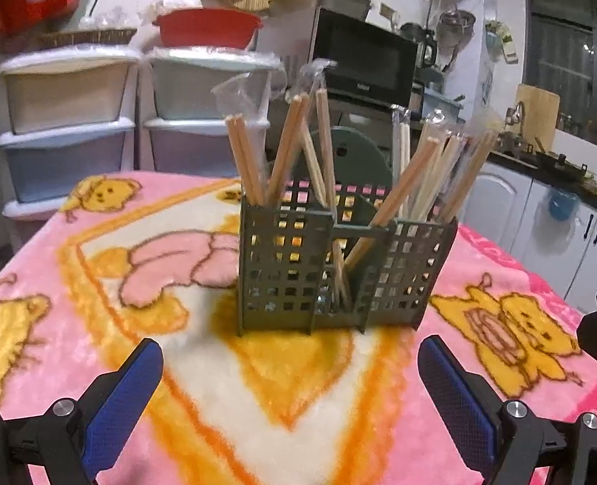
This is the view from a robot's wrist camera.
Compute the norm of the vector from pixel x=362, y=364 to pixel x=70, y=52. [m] 0.754
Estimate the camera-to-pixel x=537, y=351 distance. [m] 0.262
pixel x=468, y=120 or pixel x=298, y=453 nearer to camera pixel x=298, y=453
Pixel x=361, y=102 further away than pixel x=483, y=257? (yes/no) yes
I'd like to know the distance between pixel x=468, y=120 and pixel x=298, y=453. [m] 2.116
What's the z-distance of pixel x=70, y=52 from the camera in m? 0.437
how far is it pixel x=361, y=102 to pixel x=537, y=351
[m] 0.869
